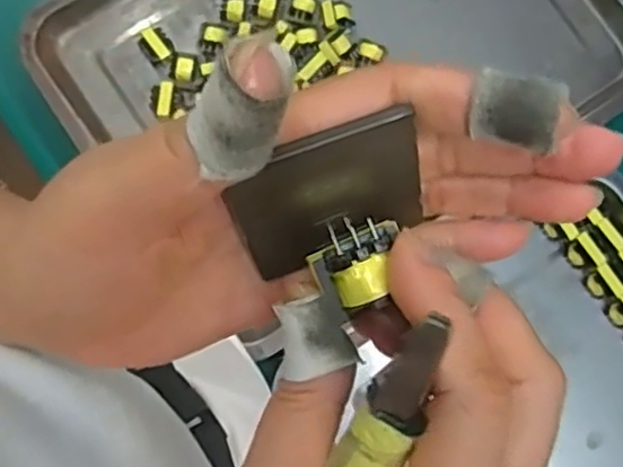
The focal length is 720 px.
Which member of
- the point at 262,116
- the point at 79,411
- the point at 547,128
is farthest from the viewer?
the point at 79,411

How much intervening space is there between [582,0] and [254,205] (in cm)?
44.4

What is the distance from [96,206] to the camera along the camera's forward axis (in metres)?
0.160

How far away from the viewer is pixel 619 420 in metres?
0.491

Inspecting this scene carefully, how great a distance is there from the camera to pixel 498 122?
0.161 meters

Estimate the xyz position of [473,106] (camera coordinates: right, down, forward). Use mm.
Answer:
(37, -29, 162)

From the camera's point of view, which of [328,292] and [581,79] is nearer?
[328,292]

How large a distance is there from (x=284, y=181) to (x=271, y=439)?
6.3 centimetres

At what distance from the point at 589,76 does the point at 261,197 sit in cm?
41.3

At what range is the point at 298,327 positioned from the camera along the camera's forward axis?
0.580ft

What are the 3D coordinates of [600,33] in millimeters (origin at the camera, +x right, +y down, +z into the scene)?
(223, -154, 532)

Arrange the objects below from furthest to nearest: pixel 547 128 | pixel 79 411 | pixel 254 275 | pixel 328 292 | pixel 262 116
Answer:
pixel 79 411
pixel 254 275
pixel 328 292
pixel 547 128
pixel 262 116

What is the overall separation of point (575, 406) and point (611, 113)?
211 mm

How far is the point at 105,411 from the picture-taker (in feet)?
0.862

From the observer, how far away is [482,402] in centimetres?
15.1

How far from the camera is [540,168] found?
0.182m

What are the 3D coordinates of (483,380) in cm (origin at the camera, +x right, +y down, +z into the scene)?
(3.7, 3.1, 15.3)

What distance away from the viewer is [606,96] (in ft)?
1.678

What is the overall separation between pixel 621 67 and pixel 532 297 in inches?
7.38

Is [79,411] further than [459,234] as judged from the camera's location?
Yes

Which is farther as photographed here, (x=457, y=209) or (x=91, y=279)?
(x=457, y=209)

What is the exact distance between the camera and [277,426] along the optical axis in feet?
0.589

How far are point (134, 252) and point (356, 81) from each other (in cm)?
6.5
